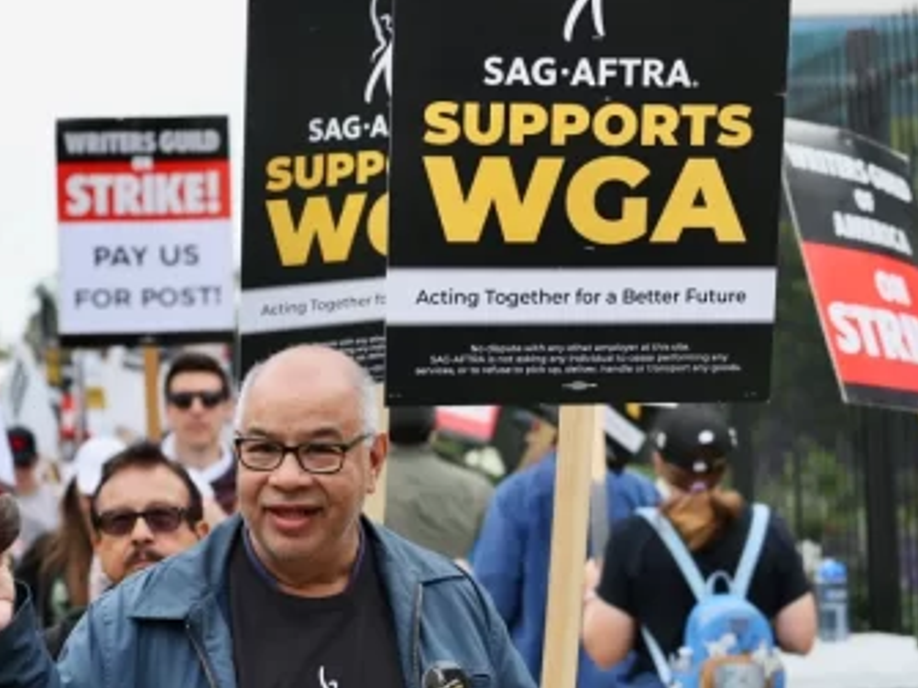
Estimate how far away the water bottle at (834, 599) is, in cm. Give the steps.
Edges: (830, 557), (834, 641)
Real size ≈ 30.4 cm
Size in pixels = sqrt((834 - 830)^2 + (641 - 557)^2) = 84 px
Focal length ≈ 2960 px
Depth = focal length * real size / size in pixels = 2960 * 30.4 / 84 = 1071.2 cm
